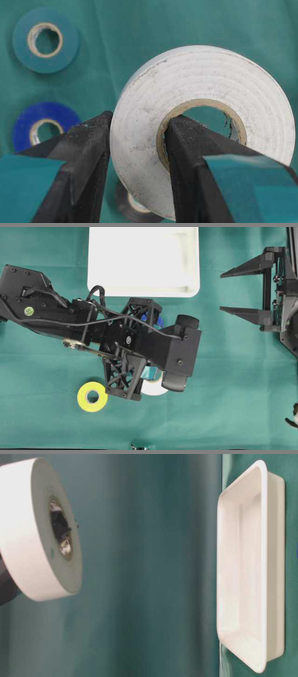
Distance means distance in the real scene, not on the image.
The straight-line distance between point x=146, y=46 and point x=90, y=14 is 74 mm.
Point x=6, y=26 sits 411 mm from the camera.
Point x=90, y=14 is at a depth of 414 mm.
